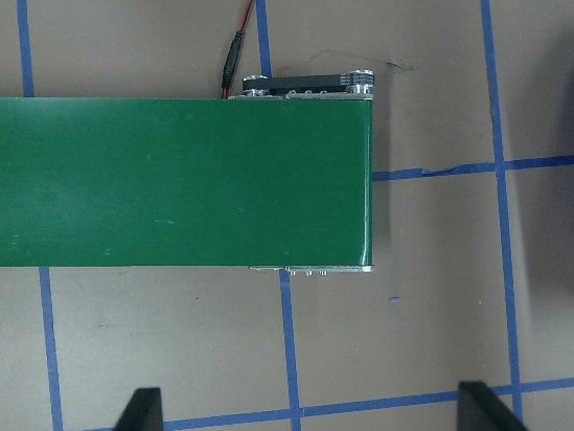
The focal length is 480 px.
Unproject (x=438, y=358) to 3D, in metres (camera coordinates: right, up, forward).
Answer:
(0.162, -0.153, 0.523)

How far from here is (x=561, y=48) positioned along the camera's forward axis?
1.722ft

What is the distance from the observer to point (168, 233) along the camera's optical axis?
1.413 feet

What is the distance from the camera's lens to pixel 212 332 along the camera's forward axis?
19.85 inches

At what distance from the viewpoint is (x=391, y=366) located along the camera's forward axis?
20.45 inches

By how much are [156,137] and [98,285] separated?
17.4cm

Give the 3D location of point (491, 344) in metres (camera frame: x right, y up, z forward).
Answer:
(0.221, -0.139, 0.527)

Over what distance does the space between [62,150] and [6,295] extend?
177mm

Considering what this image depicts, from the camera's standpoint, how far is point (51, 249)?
1.390 feet

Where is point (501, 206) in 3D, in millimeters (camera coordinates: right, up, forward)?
(230, 10, 524)

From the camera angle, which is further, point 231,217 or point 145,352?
point 145,352

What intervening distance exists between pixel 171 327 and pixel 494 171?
0.38m

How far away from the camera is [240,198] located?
0.43 meters

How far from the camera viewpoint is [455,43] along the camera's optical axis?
51.7cm

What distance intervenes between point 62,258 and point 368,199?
28.0cm

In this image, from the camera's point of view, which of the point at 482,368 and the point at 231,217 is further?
the point at 482,368

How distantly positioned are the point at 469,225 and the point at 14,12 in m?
0.52

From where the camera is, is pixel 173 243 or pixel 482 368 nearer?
pixel 173 243

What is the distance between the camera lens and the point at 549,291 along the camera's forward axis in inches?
20.88

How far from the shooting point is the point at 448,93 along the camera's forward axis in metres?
0.52

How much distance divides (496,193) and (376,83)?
17.4 cm
